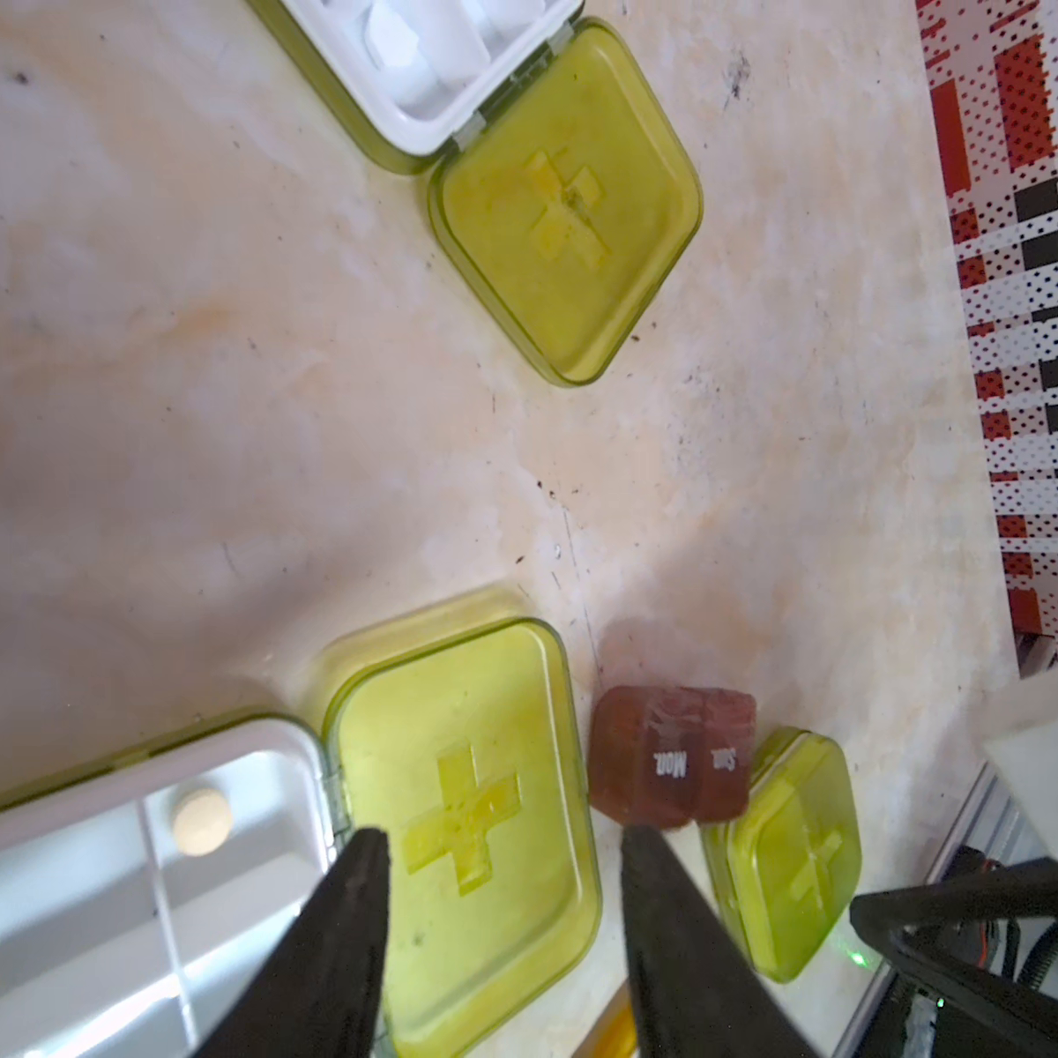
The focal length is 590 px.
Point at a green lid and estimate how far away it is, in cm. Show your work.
Location: (453, 743)
Opposite edges: (434, 646), (513, 1012)
Apparent size = √((513 − 434)² + (1012 − 646)²) = 374 px
Real size ≈ 10.2 cm
Depth = focal length × real size / apparent size = 590 × 10.2 / 374 = 16.1 cm
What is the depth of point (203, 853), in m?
0.119
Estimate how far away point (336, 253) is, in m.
0.146
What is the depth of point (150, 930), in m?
0.111
